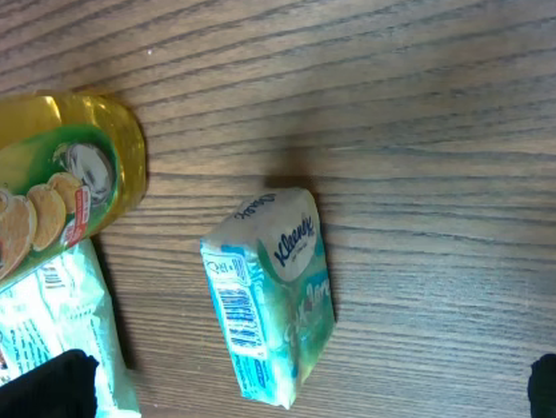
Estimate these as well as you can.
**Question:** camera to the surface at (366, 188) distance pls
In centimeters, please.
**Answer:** approximately 17.4 cm

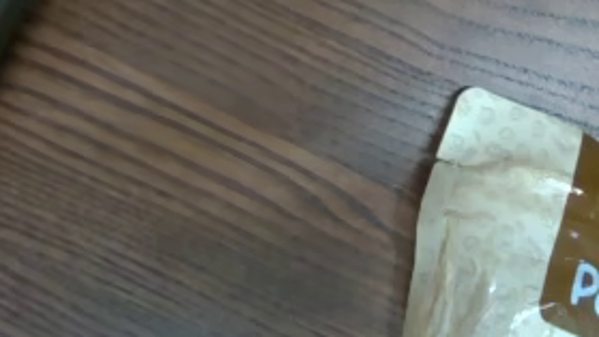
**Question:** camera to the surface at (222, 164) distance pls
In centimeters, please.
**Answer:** approximately 23.9 cm

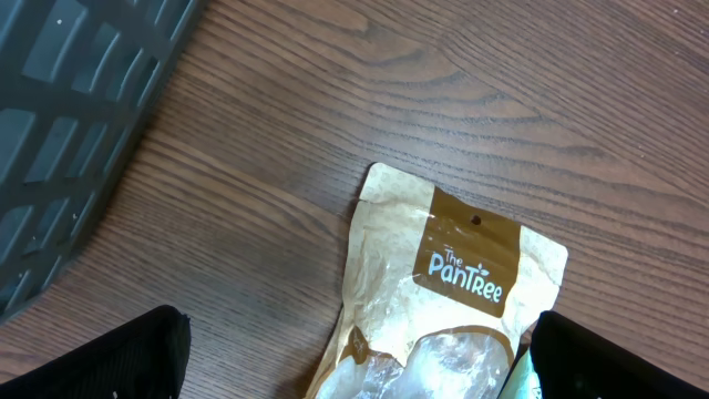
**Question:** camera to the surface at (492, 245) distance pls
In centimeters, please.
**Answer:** approximately 22.9 cm

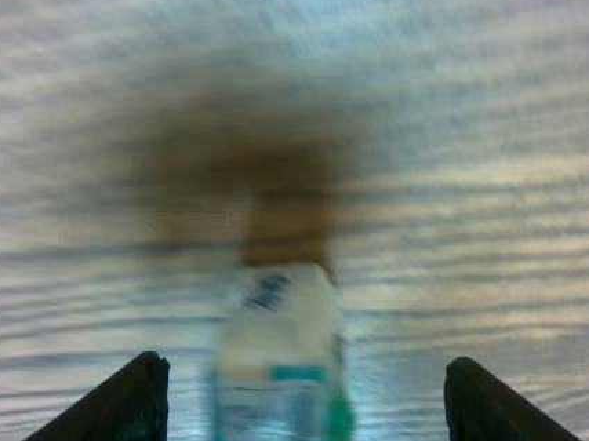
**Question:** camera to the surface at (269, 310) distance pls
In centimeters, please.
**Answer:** approximately 12.5 cm

